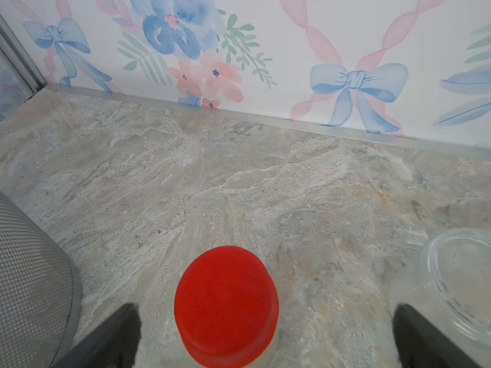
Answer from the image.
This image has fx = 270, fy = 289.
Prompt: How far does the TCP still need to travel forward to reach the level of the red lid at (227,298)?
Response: 58 millimeters.

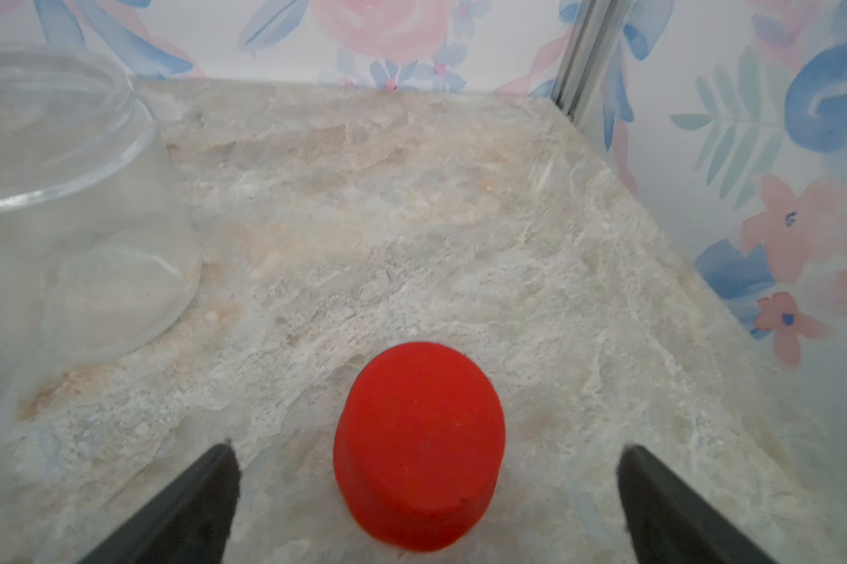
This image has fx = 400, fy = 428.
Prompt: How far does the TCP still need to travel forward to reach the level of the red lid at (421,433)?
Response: 44 millimeters.

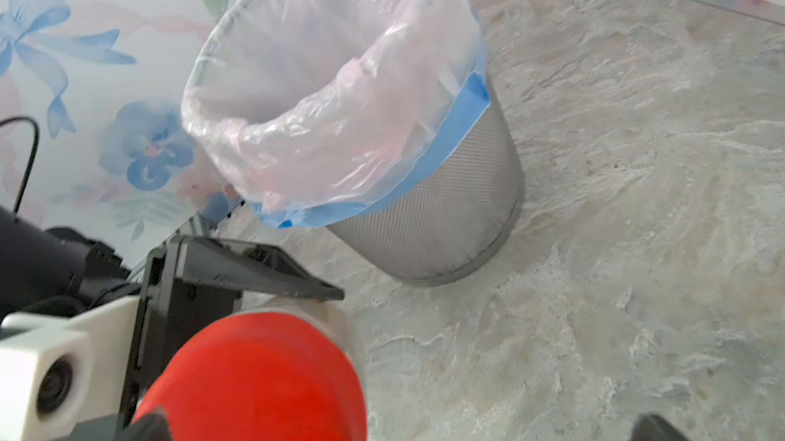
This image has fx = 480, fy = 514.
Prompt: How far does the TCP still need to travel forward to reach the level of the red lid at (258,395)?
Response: 32 millimeters.

